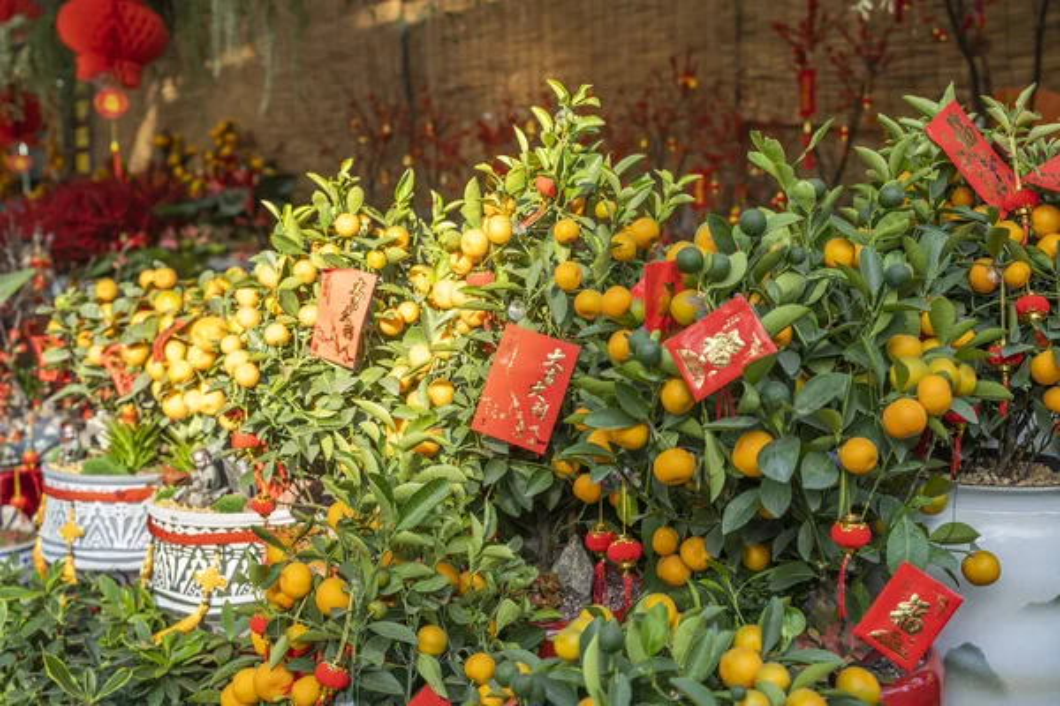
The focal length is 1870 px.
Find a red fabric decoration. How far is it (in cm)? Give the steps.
Position in the image: (599, 549)
Edges: (598, 602), (599, 523)
Size in the image = sqrt((599 - 598)^2 + (602 - 523)^2) = 79 px
Actual size: about 7.8 cm
Distance from the camera = focal length * actual size / size in the image = 1870 * 7.8 / 79 = 184.6 cm
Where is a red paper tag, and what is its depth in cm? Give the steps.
Position in the image: (525, 389)
Edges: (507, 442), (545, 336)
Size in the image = sqrt((545 - 507)^2 + (442 - 336)^2) = 113 px
Actual size: about 11.2 cm
Distance from the camera = focal length * actual size / size in the image = 1870 * 11.2 / 113 = 185.3 cm
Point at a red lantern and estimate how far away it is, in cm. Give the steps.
Position in the image: (848, 544)
Edges: (840, 616), (854, 516)
Size in the image = sqrt((854 - 840)^2 + (616 - 516)^2) = 101 px
Actual size: about 9.0 cm
Distance from the camera = focal length * actual size / size in the image = 1870 * 9.0 / 101 = 166.6 cm
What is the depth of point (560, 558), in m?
1.973
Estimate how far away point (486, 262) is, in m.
2.048
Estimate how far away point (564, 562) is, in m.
1.961
